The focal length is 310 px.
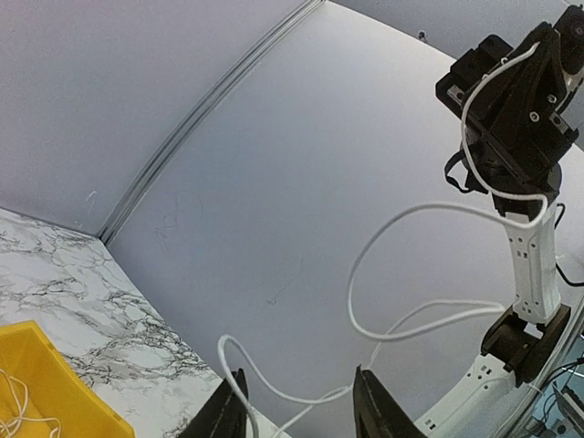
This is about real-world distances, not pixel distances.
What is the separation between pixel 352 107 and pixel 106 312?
0.657 meters

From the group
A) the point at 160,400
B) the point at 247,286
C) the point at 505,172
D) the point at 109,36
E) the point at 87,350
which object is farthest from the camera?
the point at 247,286

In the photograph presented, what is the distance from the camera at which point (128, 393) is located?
319 millimetres

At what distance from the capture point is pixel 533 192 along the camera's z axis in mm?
245

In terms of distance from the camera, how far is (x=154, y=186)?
0.724 metres

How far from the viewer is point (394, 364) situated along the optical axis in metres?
0.537

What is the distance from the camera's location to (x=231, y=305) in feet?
2.043

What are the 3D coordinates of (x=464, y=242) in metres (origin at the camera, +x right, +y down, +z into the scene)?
(0.336, 0.034, 0.560)

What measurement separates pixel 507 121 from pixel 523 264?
0.248 m

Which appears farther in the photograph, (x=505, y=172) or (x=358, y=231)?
(x=358, y=231)

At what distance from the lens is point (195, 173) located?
70.7 cm

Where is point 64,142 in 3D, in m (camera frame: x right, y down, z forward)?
(-0.460, -0.162, 0.473)

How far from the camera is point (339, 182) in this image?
0.636m

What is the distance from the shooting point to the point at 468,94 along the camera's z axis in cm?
16.4

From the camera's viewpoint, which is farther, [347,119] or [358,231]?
[347,119]

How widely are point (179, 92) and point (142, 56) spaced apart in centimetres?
15.1

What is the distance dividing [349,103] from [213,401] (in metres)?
0.700

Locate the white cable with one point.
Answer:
(352, 285)
